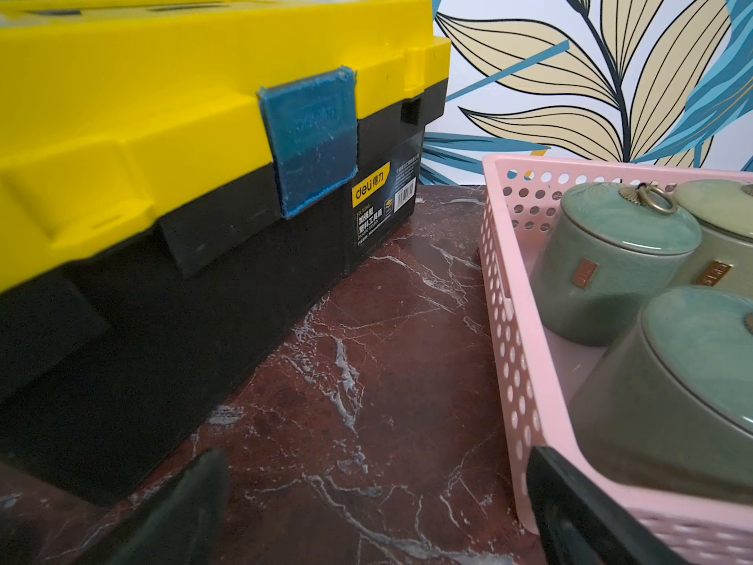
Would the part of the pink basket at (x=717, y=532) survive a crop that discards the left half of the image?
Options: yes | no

yes

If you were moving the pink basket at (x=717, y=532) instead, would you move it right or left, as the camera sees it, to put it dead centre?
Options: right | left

left

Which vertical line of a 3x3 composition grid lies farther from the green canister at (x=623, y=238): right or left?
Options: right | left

left

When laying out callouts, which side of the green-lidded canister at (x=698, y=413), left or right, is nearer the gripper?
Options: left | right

left

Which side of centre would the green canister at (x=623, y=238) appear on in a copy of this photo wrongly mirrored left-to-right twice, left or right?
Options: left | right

right

